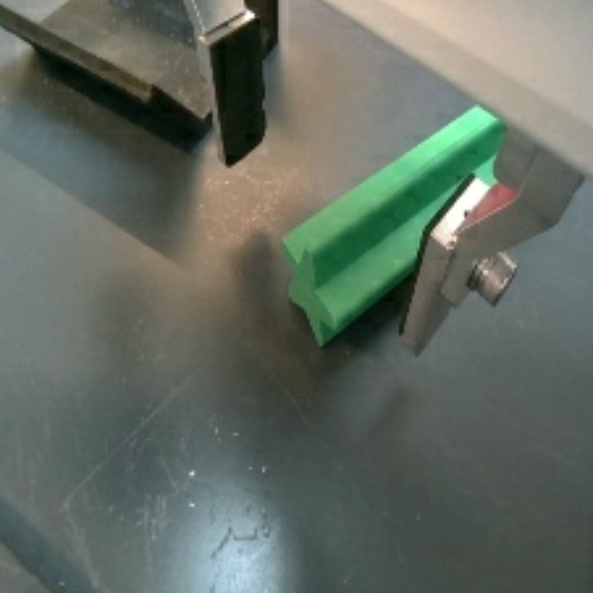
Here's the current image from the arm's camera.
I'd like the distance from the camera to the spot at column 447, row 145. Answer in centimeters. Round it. 17
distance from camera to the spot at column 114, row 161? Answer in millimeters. 200
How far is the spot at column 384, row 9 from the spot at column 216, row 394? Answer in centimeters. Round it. 11
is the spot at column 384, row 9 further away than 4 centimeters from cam yep
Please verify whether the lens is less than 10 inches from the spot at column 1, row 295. yep
